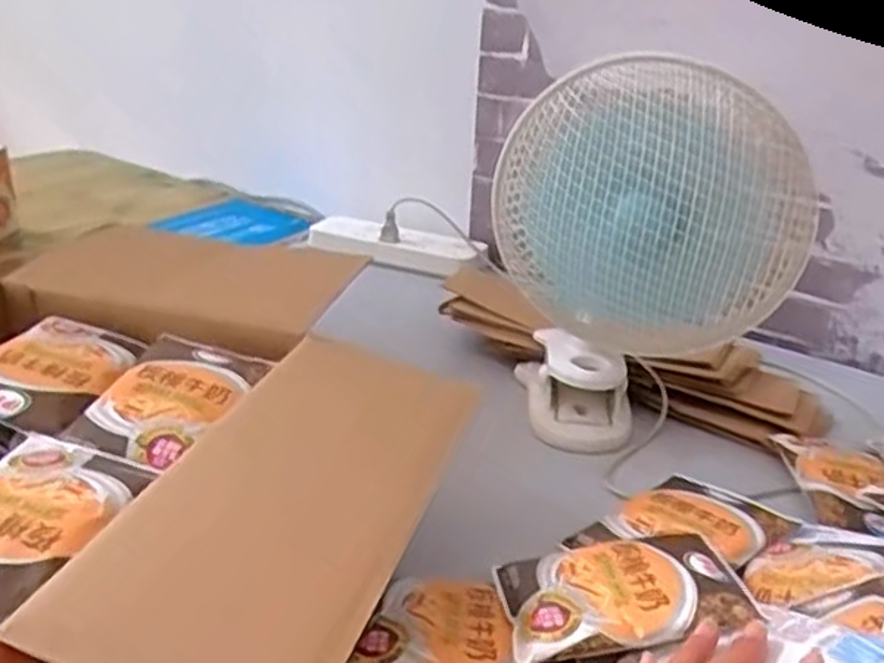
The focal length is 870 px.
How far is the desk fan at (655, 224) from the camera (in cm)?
67.6
